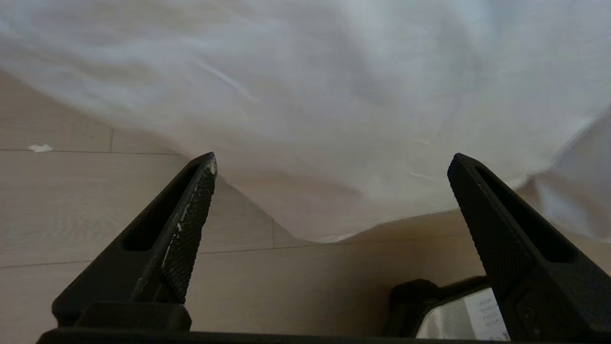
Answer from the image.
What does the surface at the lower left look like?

It is a pale, wood-look surface with straight seams between the planks.

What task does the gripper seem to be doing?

Handling a white cloth

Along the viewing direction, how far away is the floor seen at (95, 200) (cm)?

54.4

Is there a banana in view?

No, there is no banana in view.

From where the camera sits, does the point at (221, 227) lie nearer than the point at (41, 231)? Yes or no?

No

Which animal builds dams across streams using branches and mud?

The beaver builds dams from branches and mud.

